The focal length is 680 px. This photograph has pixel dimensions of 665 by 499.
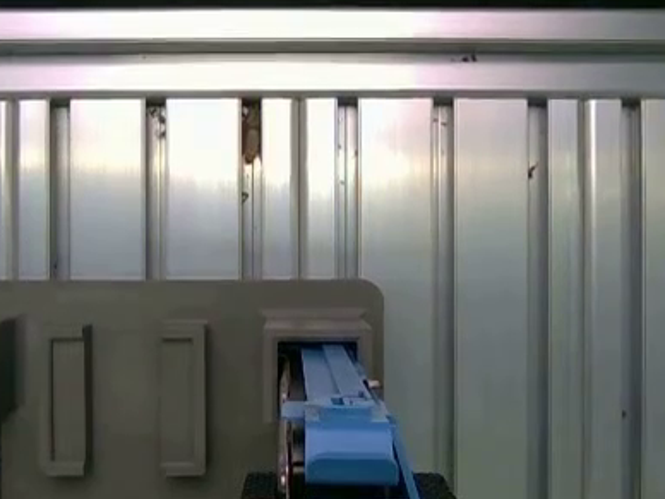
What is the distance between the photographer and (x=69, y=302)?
0.268 meters

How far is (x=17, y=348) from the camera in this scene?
26.5 centimetres

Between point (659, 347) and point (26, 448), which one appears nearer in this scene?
point (26, 448)

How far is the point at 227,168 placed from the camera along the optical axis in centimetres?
28.1

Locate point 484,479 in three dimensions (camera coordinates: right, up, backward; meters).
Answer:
(0.064, -0.097, -0.290)

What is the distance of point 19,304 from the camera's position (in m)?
0.267

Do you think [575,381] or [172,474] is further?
[575,381]

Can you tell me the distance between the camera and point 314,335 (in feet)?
0.809

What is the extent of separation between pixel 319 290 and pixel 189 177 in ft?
0.234

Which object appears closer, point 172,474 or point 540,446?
point 172,474

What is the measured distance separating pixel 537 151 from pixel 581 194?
0.026 m

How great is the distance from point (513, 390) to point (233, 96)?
17.0 centimetres

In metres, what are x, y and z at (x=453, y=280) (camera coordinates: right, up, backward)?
(0.050, -0.013, -0.288)

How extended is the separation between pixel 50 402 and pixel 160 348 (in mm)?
48

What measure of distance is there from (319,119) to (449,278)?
0.086 meters

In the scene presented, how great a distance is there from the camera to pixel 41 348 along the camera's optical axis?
0.261 m

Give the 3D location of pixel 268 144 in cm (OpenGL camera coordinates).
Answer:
(-2.7, 4.4, -28.3)

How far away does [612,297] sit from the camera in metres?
0.293

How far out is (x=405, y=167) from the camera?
28.6 centimetres

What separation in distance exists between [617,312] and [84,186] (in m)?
0.230

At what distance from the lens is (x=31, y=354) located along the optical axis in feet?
0.872
